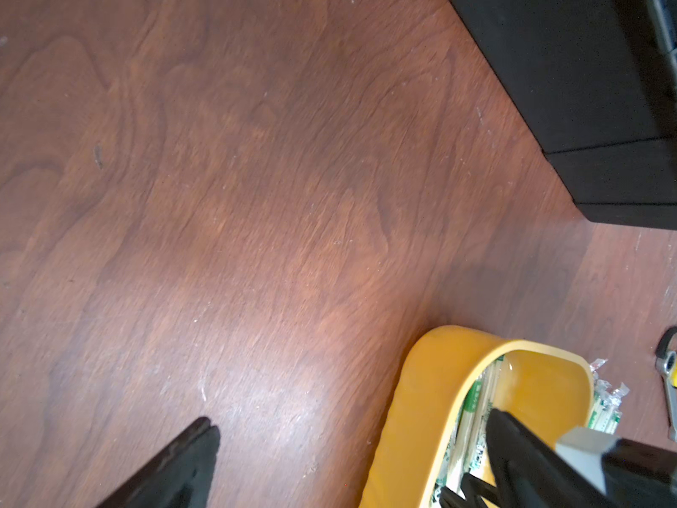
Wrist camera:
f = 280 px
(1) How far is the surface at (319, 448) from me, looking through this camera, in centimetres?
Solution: 20cm.
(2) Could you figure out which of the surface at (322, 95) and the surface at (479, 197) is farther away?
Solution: The surface at (479, 197).
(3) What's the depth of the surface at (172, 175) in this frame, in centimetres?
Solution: 15cm.
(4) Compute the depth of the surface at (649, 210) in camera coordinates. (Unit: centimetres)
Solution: 21cm.
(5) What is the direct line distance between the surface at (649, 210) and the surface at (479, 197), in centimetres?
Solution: 14cm.
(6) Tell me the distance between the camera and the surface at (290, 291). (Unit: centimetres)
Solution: 18cm.
